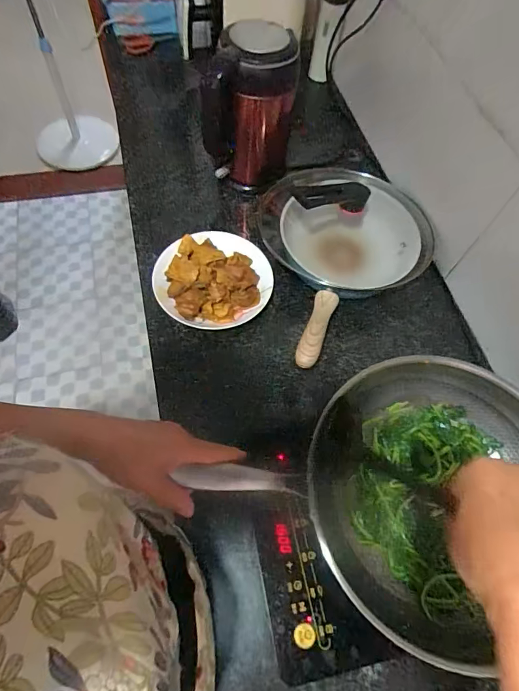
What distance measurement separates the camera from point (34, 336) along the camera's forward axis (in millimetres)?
1586

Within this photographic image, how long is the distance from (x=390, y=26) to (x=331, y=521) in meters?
1.03

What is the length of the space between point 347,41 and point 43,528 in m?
1.15

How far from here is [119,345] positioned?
1.56 m

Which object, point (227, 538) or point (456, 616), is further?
point (227, 538)

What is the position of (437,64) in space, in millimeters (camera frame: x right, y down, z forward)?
(441, -695, 987)

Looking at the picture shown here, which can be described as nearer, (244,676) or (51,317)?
(244,676)

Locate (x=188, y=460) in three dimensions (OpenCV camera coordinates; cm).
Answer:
(-7.0, 11.4, 39.5)

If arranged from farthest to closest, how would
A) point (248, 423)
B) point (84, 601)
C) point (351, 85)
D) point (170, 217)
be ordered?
1. point (351, 85)
2. point (170, 217)
3. point (248, 423)
4. point (84, 601)

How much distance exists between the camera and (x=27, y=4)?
5.520ft

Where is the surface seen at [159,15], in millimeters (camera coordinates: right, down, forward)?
(-278, -920, 1110)

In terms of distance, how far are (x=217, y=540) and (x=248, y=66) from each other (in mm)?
745

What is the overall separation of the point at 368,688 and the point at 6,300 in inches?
69.74

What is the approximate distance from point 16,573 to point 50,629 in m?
0.04

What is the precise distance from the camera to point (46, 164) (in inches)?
85.61

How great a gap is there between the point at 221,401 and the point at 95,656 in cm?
42.2

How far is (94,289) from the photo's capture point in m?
1.78

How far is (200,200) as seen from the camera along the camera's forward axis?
87.0 cm

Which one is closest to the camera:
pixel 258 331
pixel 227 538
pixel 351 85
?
pixel 227 538

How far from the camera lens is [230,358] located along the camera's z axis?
67.6cm

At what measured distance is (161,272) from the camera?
2.304 ft

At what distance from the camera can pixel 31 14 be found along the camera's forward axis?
1695 mm

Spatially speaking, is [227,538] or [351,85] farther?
[351,85]
